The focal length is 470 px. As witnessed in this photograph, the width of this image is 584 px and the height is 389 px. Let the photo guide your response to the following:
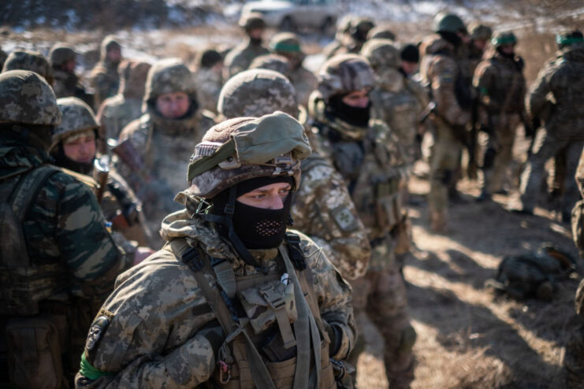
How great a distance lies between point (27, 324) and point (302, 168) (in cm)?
192

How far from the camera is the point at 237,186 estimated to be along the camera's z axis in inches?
82.8

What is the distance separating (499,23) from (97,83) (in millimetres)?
8752

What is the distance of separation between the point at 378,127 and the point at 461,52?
5.22 m

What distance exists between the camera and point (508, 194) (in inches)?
373

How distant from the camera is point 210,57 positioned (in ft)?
28.4

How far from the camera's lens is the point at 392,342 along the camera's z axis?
13.3ft

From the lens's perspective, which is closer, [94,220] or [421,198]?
[94,220]

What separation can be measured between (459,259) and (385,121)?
2.38 metres

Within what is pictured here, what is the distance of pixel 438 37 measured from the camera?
8.12 metres

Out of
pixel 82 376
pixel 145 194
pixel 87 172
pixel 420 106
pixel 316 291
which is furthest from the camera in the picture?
pixel 420 106

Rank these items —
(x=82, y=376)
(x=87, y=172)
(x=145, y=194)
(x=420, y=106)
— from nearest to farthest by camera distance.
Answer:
(x=82, y=376)
(x=87, y=172)
(x=145, y=194)
(x=420, y=106)

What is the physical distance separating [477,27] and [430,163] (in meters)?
2.89

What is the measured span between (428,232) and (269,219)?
252 inches

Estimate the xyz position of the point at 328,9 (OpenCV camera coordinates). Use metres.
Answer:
(1.76, -8.98, 23.06)

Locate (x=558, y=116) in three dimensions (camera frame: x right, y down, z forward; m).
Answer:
(4.02, -1.17, 7.16)

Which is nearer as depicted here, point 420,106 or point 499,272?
point 499,272

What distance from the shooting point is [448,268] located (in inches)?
269

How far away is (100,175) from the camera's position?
3521 millimetres

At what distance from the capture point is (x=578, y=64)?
650 cm

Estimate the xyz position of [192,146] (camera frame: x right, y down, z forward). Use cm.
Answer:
(-113, -54, 539)

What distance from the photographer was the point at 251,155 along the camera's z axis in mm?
1967

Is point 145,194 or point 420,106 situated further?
point 420,106
